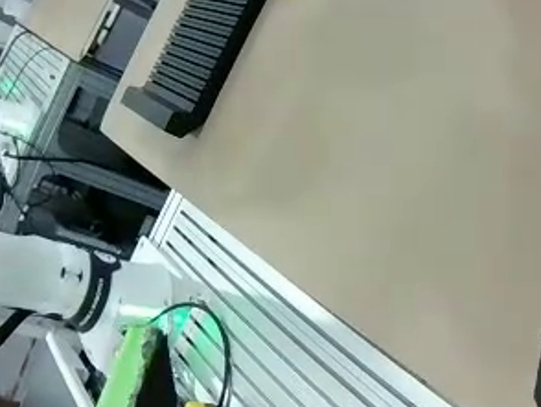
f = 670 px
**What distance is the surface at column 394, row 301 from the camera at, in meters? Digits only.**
0.544

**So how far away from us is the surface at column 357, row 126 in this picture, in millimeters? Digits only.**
643

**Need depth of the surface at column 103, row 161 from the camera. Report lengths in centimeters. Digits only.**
231.1

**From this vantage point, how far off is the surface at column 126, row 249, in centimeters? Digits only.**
270.8

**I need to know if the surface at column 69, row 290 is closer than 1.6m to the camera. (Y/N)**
Y

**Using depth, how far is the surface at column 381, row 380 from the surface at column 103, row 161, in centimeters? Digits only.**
177.9

